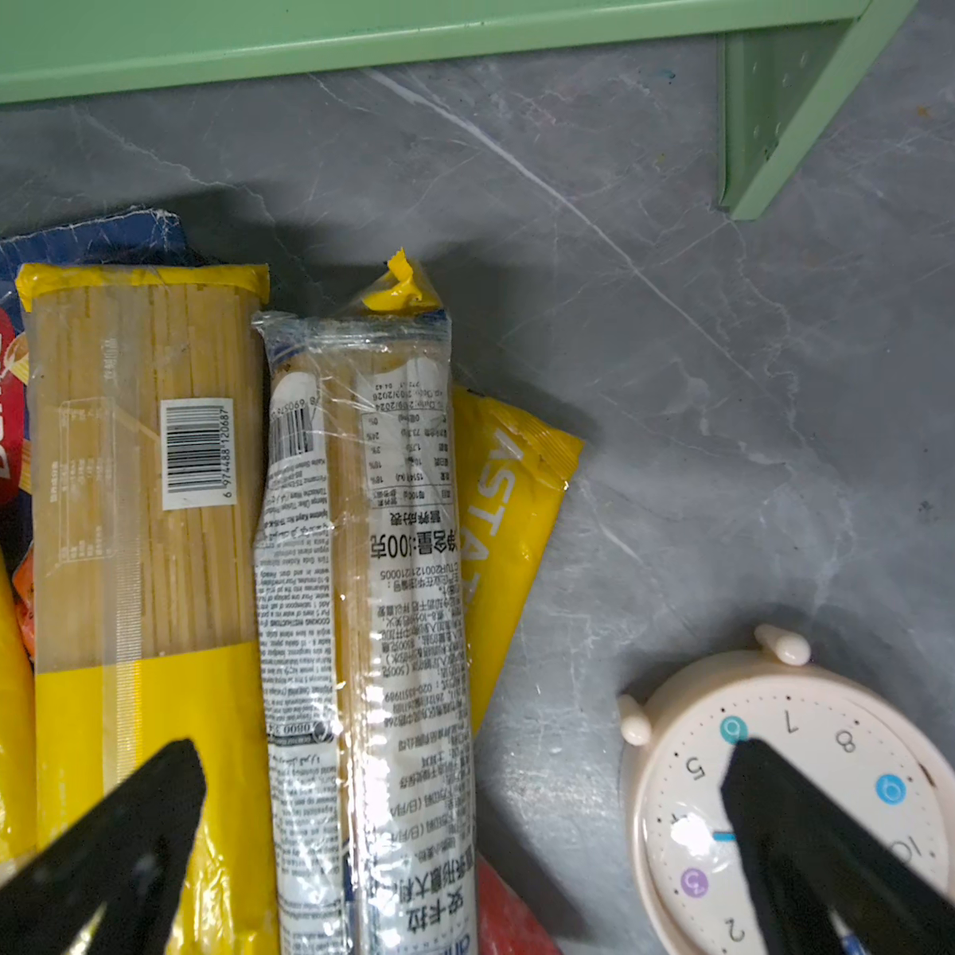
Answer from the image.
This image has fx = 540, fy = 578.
- Which half of the photo could be discarded by mistake without losing the bags seen at column 150, row 496, left or right?
- right
- Suppose a hand presses on the camera-view right side of the clock seen at column 820, row 703 and shoves it sideways; will the clock seen at column 820, row 703 go away from the gripper or toward the gripper?
- toward the gripper
- A crop window starts centred on the image; to move it farther from the clock seen at column 820, row 703, should it slide right or left?
- left
